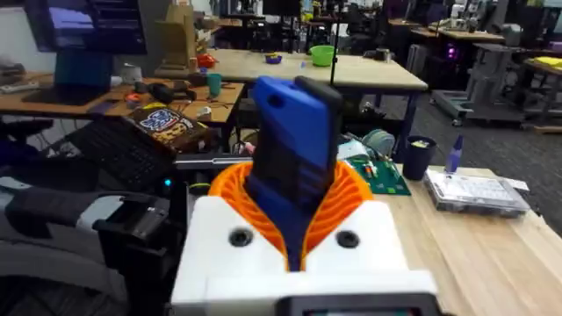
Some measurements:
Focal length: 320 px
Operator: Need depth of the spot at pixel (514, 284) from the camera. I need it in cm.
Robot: 55.7 cm
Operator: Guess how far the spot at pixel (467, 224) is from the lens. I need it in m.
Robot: 0.700 m
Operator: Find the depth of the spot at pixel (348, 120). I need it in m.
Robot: 2.350 m
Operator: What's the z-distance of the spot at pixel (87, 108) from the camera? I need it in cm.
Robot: 147.0 cm
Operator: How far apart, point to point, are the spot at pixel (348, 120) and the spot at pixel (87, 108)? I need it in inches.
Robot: 64.1 in
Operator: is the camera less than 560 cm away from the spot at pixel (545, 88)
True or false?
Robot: true
